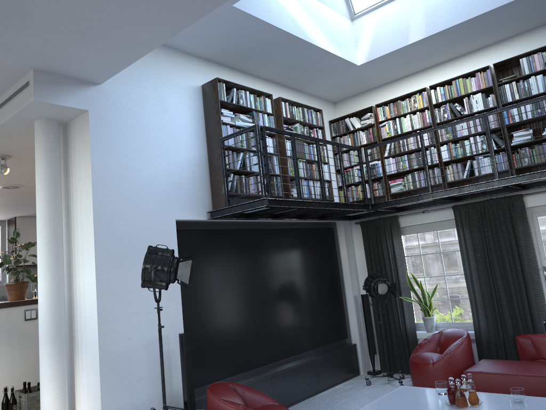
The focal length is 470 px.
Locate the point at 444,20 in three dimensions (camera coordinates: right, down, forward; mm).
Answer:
(2200, -2121, 6044)

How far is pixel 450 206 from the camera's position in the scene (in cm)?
690

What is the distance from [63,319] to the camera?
4.59 m

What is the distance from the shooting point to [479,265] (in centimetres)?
647

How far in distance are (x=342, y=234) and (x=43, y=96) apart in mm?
4993

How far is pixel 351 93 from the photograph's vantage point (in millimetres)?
7961

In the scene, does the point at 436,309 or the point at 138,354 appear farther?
the point at 436,309

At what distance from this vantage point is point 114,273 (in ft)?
15.1

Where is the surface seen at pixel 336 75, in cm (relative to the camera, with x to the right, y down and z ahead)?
(96, -167, 712)

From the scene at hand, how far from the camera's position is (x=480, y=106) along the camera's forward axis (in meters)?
6.45

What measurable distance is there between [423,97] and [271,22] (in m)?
2.79

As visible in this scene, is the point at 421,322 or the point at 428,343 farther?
the point at 421,322

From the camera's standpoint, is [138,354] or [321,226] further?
[321,226]

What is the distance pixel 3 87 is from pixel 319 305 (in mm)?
4980

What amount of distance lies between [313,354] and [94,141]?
4245 millimetres

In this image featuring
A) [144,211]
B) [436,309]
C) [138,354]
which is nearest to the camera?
[138,354]

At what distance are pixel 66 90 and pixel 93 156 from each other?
0.68m

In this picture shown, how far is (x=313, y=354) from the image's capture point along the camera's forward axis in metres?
6.77

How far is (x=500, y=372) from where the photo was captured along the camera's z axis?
535 centimetres

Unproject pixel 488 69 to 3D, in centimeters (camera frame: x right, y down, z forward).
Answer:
(296, -161, 650)

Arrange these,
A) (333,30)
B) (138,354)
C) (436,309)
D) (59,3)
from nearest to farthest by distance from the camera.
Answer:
(59,3), (138,354), (333,30), (436,309)

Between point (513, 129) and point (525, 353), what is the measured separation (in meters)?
2.87

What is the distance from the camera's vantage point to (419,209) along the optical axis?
721 centimetres
